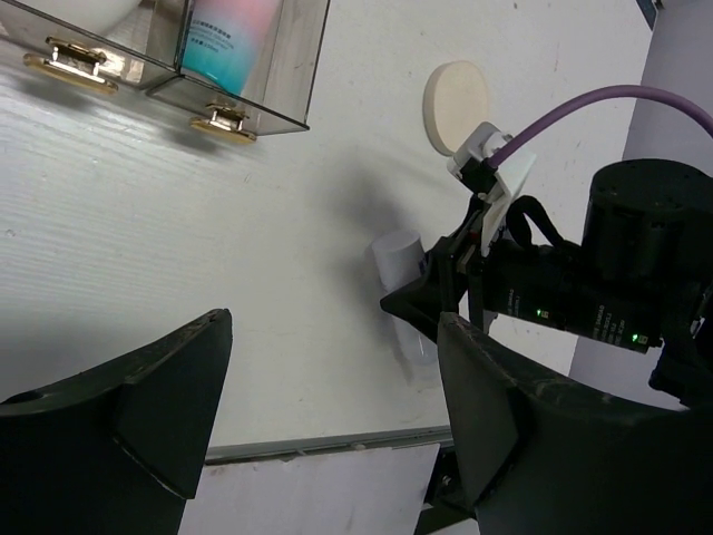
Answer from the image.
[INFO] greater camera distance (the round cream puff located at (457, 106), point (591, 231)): The round cream puff located at (457, 106)
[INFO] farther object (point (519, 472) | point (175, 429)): Point (175, 429)
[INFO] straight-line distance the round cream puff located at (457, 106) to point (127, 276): 33 centimeters
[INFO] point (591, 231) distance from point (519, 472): 21 centimeters
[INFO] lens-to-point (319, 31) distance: 26 centimeters
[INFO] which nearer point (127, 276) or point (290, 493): Point (127, 276)
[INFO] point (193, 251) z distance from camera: 30 centimeters
